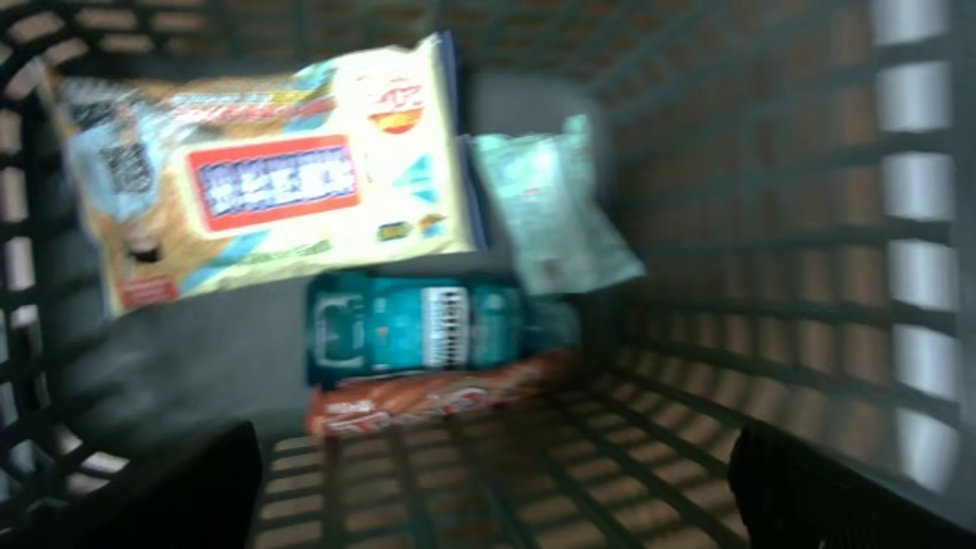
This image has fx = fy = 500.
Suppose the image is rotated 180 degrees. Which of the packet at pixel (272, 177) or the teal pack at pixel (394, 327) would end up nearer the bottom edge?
the packet
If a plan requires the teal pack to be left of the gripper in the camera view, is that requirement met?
yes
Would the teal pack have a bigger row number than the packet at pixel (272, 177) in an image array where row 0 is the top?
yes
